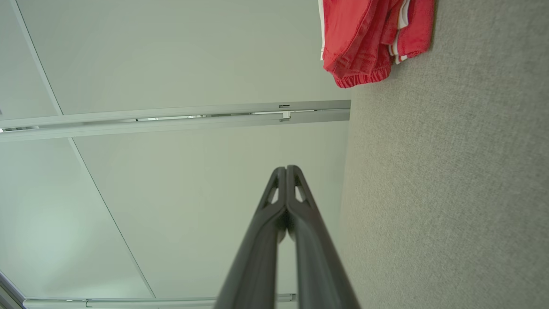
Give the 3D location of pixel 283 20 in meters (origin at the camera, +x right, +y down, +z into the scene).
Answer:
(0.026, -0.371, 0.635)

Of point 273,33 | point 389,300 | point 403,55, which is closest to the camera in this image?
point 403,55

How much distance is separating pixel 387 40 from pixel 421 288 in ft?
0.68

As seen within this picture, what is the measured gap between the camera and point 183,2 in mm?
629

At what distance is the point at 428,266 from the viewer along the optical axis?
176 millimetres

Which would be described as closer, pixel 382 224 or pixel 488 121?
pixel 488 121

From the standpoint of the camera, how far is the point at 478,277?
134 millimetres

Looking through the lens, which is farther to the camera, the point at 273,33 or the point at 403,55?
the point at 273,33

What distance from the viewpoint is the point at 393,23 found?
178 mm

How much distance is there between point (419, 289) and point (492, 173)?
12.4 centimetres

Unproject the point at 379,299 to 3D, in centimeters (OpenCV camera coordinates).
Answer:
(12.2, 16.8, 26.3)

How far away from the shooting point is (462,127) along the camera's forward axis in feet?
0.44

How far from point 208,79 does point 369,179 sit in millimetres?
609

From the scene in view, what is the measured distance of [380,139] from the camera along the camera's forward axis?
0.23 metres

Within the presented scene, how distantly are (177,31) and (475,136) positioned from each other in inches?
28.98

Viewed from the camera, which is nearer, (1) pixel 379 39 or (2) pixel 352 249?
(1) pixel 379 39

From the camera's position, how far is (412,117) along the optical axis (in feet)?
0.58

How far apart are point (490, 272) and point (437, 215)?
44mm

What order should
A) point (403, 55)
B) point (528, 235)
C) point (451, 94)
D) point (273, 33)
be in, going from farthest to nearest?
point (273, 33), point (403, 55), point (451, 94), point (528, 235)

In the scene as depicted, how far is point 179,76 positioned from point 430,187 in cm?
71.7

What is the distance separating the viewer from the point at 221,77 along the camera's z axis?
712mm

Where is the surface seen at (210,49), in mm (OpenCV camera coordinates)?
(-188, -309, 681)

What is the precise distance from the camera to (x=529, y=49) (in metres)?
0.10
